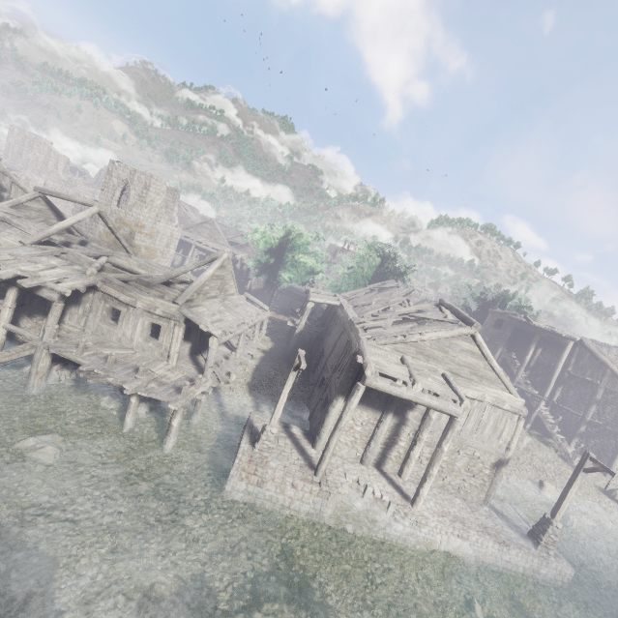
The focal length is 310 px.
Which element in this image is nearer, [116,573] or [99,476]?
[116,573]

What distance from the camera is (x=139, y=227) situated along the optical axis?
101ft

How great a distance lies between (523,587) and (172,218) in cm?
4067

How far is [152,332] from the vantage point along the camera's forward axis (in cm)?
2217

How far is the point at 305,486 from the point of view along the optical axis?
12.7 metres

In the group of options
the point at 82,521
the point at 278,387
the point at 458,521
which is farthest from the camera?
the point at 278,387

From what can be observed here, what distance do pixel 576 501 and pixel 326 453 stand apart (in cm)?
1938

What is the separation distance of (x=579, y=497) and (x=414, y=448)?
14983 mm

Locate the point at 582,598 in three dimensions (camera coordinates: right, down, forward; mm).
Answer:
(11946, 12631, 13460)

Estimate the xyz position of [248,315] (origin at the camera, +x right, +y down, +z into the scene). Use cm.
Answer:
(-422, 48, 2144)

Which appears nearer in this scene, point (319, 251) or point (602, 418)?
point (602, 418)

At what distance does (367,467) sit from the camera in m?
15.5

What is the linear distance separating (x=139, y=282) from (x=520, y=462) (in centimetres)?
2877

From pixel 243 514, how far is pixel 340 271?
25.1 meters

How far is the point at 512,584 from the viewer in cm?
1295

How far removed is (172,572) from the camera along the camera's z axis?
918 centimetres

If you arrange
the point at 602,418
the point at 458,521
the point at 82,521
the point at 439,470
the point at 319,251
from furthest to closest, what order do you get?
the point at 319,251 > the point at 602,418 > the point at 439,470 > the point at 458,521 > the point at 82,521

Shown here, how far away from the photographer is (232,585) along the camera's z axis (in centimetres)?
934

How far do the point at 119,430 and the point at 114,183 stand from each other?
27578 millimetres

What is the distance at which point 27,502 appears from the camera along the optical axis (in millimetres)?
9742

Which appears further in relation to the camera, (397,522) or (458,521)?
(458,521)

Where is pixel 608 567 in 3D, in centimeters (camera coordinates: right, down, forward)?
(1538, 1326, 1582)

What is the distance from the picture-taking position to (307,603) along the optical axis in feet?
31.5
